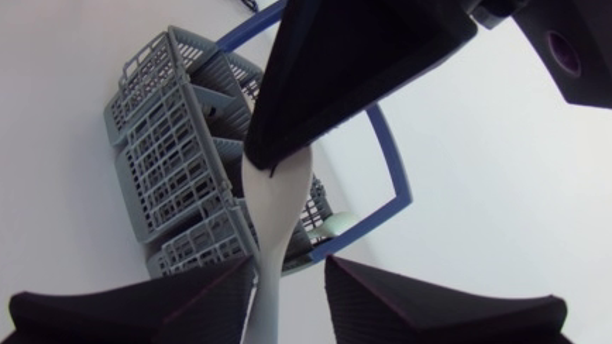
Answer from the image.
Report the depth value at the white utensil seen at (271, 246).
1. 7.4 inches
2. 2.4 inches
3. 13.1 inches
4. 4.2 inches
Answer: 4
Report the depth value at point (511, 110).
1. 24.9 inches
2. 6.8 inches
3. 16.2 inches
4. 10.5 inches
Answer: 1
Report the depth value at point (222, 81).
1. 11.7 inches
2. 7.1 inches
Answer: 1
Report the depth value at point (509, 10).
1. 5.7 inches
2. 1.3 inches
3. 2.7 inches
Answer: 3
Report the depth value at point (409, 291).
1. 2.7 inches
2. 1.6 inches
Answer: 1
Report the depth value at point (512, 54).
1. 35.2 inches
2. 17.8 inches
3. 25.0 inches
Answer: 3
